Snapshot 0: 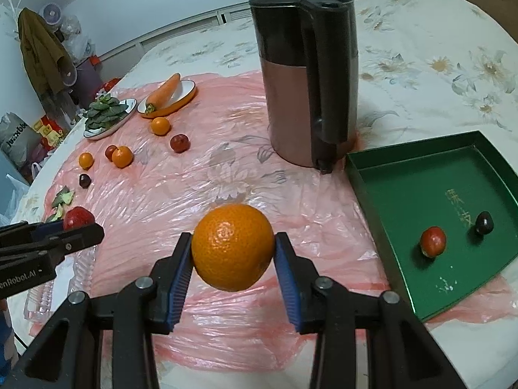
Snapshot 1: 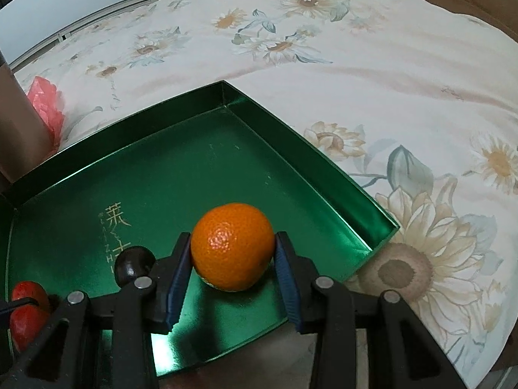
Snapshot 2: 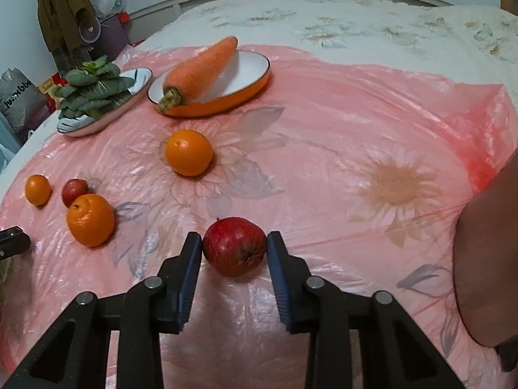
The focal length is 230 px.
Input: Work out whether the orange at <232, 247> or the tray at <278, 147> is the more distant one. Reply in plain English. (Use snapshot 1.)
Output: The tray is further away.
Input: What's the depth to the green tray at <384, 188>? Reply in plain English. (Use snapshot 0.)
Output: 10.0 inches from the camera.
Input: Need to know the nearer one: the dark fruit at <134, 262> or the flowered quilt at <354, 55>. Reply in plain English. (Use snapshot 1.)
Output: The dark fruit is closest.
